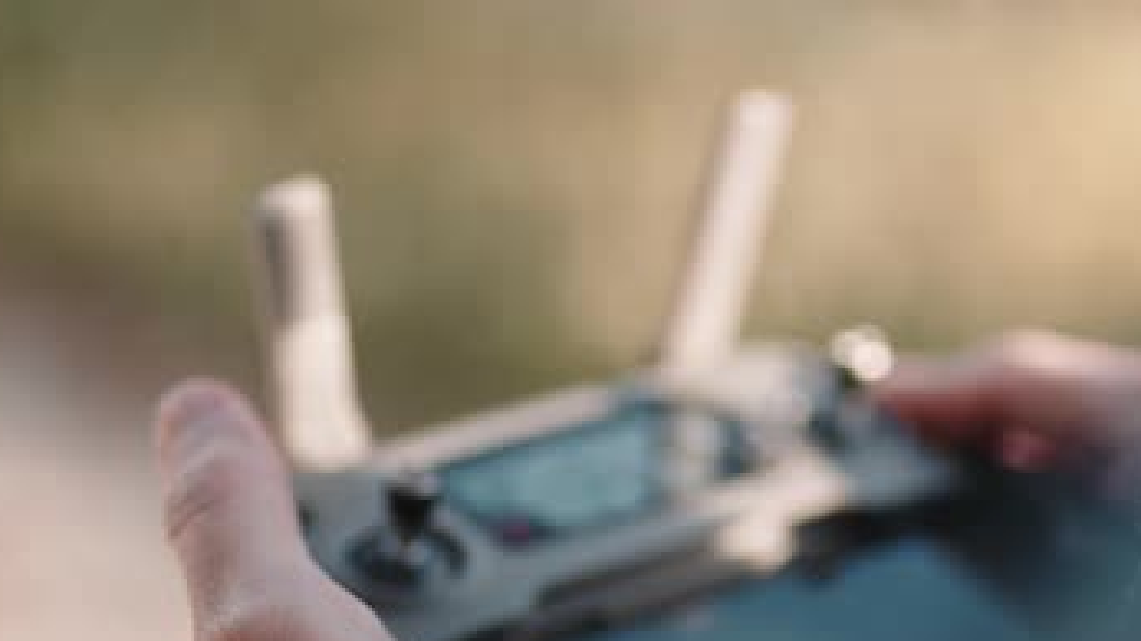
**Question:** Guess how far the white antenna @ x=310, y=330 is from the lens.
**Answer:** about 0.783 meters

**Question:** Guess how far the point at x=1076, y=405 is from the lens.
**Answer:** about 0.843 meters

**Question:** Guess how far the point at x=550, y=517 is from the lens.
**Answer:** about 0.780 meters

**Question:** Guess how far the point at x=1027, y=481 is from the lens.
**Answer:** about 0.838 meters

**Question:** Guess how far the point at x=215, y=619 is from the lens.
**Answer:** about 0.619 meters

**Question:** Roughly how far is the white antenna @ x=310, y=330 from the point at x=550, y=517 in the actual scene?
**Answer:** about 0.066 meters

